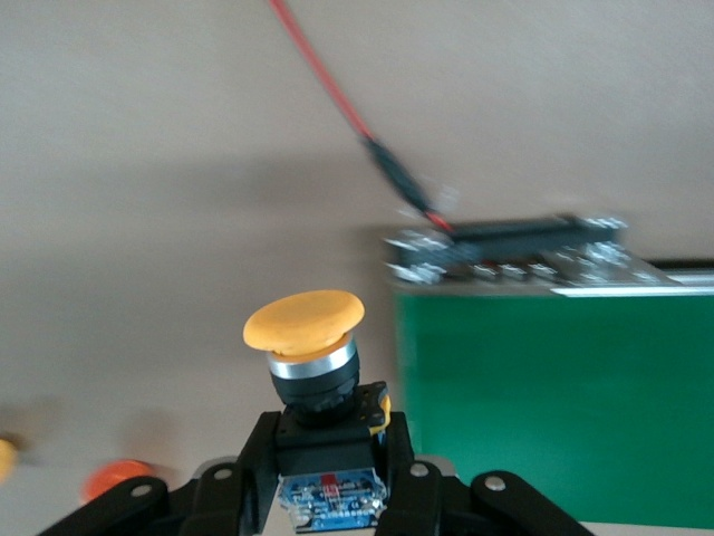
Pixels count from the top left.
When the yellow-capped button @ (314, 381) and the point at (566, 131) are compared by distance to the camera, the closer is the yellow-capped button @ (314, 381).
Judging by eye, the point at (665, 377) is 215 mm from the camera.
The estimated depth of the point at (587, 414) from the camera is 227 mm.
The yellow-capped button @ (314, 381) and the point at (536, 365) sit about 140 mm from each other.
